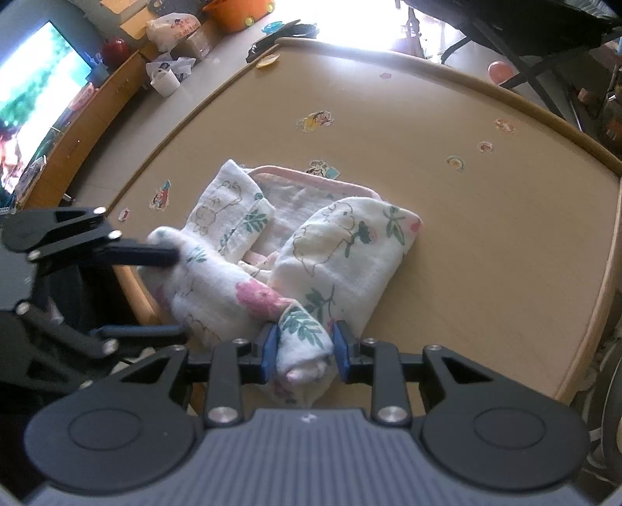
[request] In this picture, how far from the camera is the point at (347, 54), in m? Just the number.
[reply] 0.304
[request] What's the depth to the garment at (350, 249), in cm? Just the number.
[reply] 17.2
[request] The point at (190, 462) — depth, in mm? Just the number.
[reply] 39
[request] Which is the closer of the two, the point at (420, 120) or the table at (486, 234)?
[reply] table at (486, 234)
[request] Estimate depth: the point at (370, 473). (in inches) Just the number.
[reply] 1.5
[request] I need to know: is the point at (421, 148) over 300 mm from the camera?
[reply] nope
